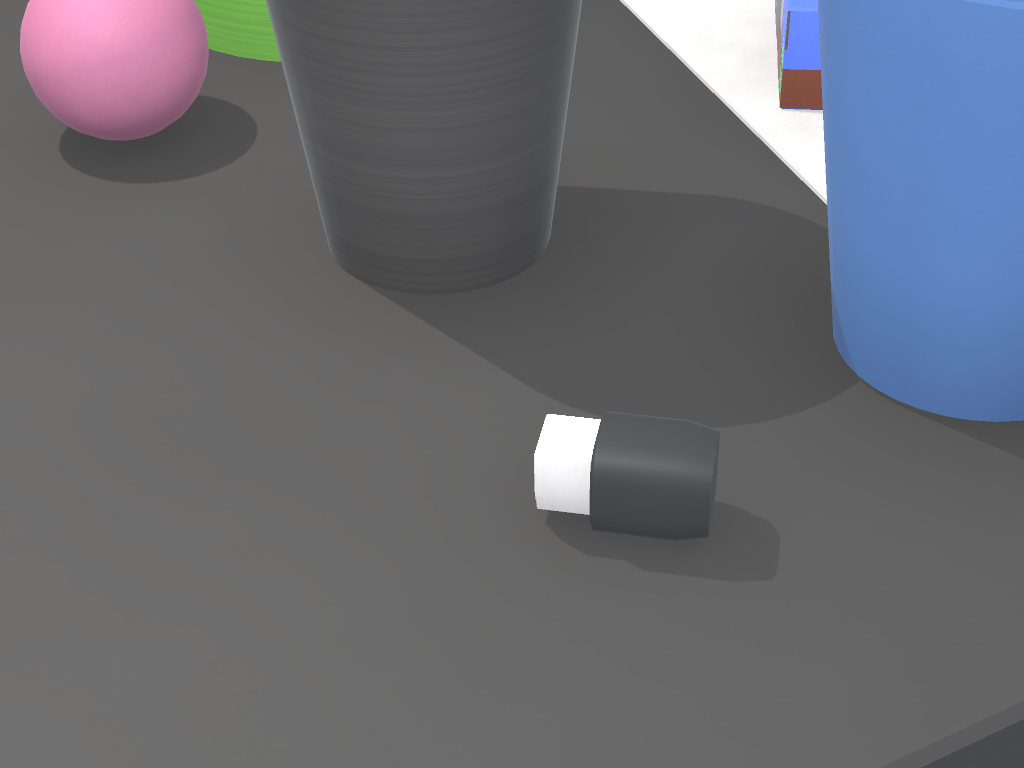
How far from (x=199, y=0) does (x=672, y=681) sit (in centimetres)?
28.9

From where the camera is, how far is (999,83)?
27.6 centimetres

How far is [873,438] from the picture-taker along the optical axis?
32.9 cm

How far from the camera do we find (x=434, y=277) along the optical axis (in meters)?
0.372

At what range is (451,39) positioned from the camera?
329mm

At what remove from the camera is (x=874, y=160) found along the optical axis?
30.4 centimetres

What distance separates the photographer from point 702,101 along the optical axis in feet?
1.483

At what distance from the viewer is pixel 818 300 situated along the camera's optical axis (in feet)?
1.214

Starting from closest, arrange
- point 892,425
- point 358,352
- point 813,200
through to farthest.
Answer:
1. point 892,425
2. point 358,352
3. point 813,200

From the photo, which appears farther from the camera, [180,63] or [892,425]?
[180,63]

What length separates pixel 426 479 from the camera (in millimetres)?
322

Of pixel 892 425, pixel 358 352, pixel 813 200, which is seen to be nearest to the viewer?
pixel 892 425

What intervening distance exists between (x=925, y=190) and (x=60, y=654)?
180 millimetres

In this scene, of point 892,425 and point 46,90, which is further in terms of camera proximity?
point 46,90

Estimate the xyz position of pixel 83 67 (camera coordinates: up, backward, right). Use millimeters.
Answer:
(81, -409, -110)

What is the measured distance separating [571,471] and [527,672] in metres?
0.041

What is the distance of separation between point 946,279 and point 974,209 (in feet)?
0.060

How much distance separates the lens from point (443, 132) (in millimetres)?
344

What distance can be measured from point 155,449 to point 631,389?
10.2cm

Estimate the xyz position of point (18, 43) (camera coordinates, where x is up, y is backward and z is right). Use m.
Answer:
(0.105, -0.494, -0.153)

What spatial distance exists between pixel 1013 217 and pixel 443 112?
120 millimetres

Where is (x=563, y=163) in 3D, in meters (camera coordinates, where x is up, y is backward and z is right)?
(0.059, -0.425, 0.014)

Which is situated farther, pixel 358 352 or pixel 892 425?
pixel 358 352
